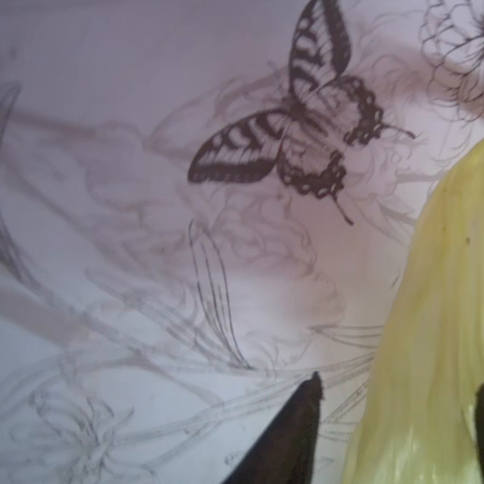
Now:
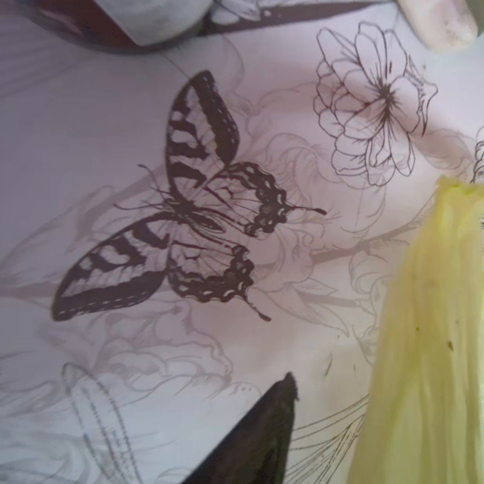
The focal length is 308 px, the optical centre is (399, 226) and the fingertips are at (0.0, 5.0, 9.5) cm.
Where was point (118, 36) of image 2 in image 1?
out of view
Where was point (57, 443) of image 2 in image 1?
[178, 283]
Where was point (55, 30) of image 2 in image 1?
out of view
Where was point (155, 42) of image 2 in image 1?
out of view
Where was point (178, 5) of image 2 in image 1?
out of view
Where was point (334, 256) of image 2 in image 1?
[416, 179]
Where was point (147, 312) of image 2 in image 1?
[257, 192]
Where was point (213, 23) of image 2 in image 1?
out of view
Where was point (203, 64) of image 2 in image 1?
out of view
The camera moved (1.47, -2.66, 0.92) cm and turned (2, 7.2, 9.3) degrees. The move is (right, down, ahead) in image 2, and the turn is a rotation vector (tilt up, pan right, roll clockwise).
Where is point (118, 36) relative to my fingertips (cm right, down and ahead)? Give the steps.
In image 1: out of view, so can't triangulate
Estimated depth: about 9.3 cm
Right of the camera: about -8.5 cm
Down from the camera: about -5.4 cm
From the fingertips = (right, down, depth) - fingertips = (-8.5, -5.4, 9.3) - (0.0, 5.0, 9.5) = (-8.5, -10.4, -0.2) cm
Is that point where the fingertips would close? no
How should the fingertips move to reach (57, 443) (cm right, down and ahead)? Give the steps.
In image 1: (178, 283)
Lens distortion: small
Corrected for the turn = (178, 283) rotated by (-2, -7.2, -9.3) degrees = (126, 343)
Parallax in y = 343 - 443 = -100 px
Pixels from centre = 343 - 226 = 117 px
Depth = (focal length * move down - pixels from centre * move ahead) / parallax = (308 * (-2.66) - 117 * 0.92) / (-100) = (-819.28 - 107.64) / (-100) = -926.92 / (-100) = 9.3 cm
Right of the camera: about -10.3 cm
Down from the camera: about 6.2 cm
From the fingertips = (right, down, depth) - fingertips = (-10.3, 6.2, 9.3) - (0.0, 5.0, 9.5) = (-10.3, 1.2, -0.2) cm
Is that point where the fingertips would close? no
